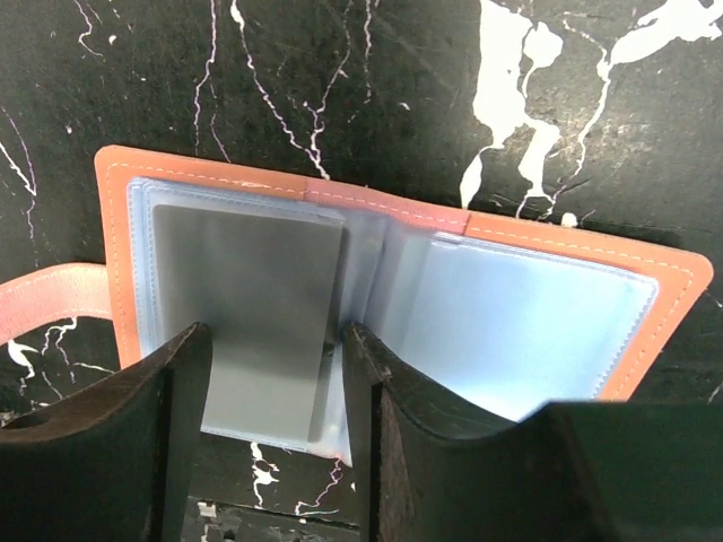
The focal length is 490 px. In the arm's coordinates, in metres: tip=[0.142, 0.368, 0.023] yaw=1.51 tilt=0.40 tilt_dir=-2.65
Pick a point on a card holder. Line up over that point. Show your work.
Card holder: pixel (512, 321)
Where the gripper would land: (275, 328)
Gap right in the picture ~ 0.068 m
Gap up in the picture ~ 0.010 m
Picture right, in the arm's axes = (cos(yaw), sin(yaw)) = (cos(1.51), sin(1.51)) = (0.061, 0.998)
Picture up, in the arm's axes = (-sin(yaw), cos(yaw)) = (-0.998, 0.061)
Move = gap right * picture right + gap up * picture up = 0.068 * (0.061, 0.998) + 0.010 * (-0.998, 0.061) = (-0.006, 0.068) m
Goal = tip + move = (0.142, 0.368) + (-0.006, 0.068) = (0.136, 0.436) m
Length of the move = sqrt((-0.006)**2 + 0.068**2) = 0.068 m
Lined up before the move (within 0.02 m)? 0.068 >= 0.02, so no
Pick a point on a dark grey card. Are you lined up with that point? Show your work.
Dark grey card: pixel (246, 265)
Where the gripper would land: (275, 328)
Gap right in the picture ~ -0.008 m
Gap up in the picture ~ 0.022 m
Picture right, in the arm's axes = (cos(yaw), sin(yaw)) = (cos(1.51), sin(1.51)) = (0.061, 0.998)
Picture up, in the arm's axes = (-sin(yaw), cos(yaw)) = (-0.998, 0.061)
Move = gap right * picture right + gap up * picture up = -0.008 * (0.061, 0.998) + 0.022 * (-0.998, 0.061) = (-0.022, -0.007) m
Goal = tip + move = (0.142, 0.368) + (-0.022, -0.007) = (0.120, 0.361) m
Length of the move = sqrt((-0.022)**2 + (-0.007)**2) = 0.023 m
Lined up (within 0.02 m)? 0.023 >= 0.02, so no
